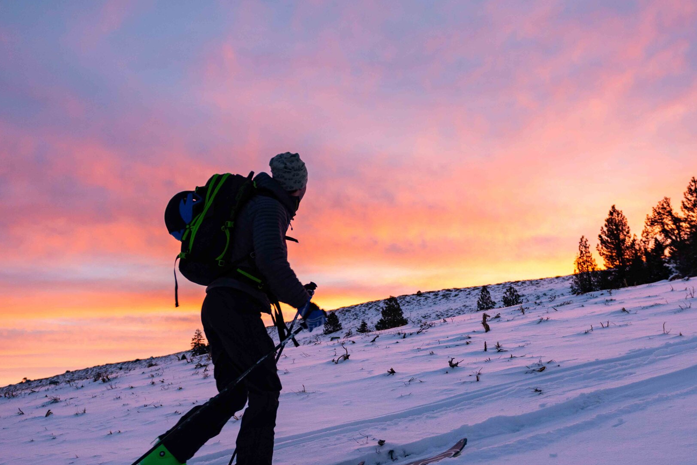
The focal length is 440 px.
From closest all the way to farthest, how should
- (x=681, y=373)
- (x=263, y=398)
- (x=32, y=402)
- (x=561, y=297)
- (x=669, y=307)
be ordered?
(x=263, y=398)
(x=681, y=373)
(x=669, y=307)
(x=32, y=402)
(x=561, y=297)

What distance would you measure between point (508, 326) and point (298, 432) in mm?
6497

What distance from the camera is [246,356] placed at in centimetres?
329

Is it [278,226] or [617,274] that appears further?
[617,274]

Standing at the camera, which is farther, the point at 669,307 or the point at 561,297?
the point at 561,297

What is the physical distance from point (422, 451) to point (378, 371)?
3329 millimetres

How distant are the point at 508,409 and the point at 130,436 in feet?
14.9

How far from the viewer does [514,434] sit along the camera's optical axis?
138 inches

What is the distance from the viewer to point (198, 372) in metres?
10.8

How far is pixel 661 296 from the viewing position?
947 centimetres

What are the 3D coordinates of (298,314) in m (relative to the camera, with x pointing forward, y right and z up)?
(3.44, -0.38, -0.65)

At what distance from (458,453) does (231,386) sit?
71.4 inches

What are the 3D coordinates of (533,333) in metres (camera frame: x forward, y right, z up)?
(7.87, 3.49, -1.93)

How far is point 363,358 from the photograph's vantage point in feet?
28.2

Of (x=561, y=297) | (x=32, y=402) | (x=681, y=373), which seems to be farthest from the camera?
(x=561, y=297)

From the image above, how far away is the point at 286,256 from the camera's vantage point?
3.31 metres

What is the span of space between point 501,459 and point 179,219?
3010 millimetres

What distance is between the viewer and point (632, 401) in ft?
12.0

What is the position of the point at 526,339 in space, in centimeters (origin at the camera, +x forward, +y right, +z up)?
(734, 314, -191)

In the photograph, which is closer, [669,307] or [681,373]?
[681,373]

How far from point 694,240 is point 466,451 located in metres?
48.1

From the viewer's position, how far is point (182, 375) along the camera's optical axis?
36.2ft

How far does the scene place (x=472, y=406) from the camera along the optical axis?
435 cm
